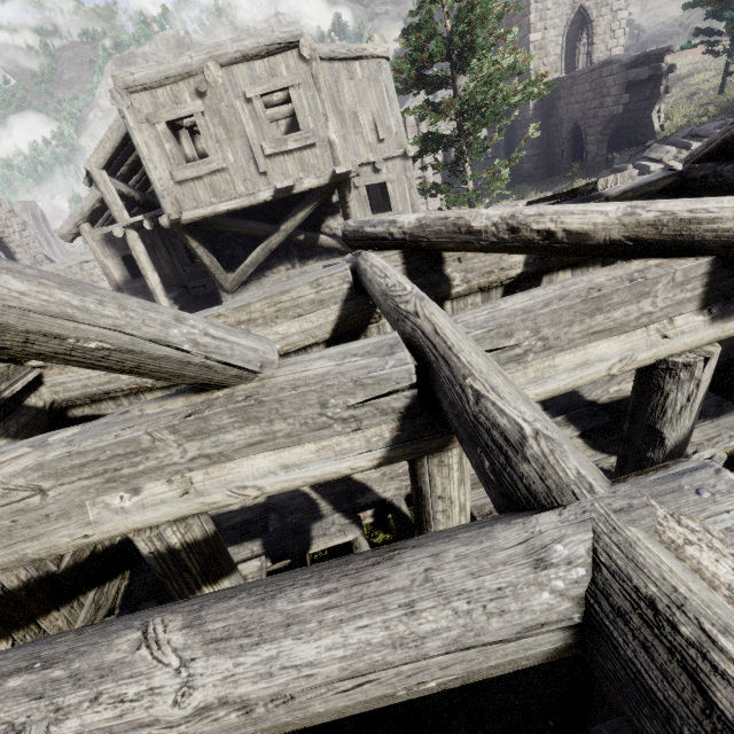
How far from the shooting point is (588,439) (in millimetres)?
5281

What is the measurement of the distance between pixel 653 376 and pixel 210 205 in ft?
33.1

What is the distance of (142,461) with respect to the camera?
7.86 ft

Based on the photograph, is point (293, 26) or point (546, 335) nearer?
point (546, 335)

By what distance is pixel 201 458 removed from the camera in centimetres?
246

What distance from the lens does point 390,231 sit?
4.64 meters

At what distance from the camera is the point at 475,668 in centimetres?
106

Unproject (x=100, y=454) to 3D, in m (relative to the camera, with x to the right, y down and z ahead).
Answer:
(-1.69, 0.56, 2.33)

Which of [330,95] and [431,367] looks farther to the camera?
[330,95]

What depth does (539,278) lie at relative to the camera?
531 cm

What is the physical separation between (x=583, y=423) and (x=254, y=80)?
10104 millimetres

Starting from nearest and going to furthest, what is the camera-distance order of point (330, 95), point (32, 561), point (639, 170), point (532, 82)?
point (32, 561) < point (330, 95) < point (532, 82) < point (639, 170)

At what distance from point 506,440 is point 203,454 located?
1.92 metres

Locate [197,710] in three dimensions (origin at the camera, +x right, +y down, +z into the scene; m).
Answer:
(-0.47, 0.96, 1.02)

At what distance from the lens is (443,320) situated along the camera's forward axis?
2.69 m

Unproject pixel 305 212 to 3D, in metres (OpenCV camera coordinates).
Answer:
(-1.75, -4.40, 10.47)

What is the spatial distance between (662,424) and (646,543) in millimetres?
3138

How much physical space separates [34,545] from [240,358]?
1870 mm

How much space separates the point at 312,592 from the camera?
115 cm

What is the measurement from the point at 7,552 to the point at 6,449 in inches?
27.2

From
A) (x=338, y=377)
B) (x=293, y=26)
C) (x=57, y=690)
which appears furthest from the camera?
(x=293, y=26)

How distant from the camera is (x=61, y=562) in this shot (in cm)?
436

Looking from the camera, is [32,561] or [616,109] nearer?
[32,561]
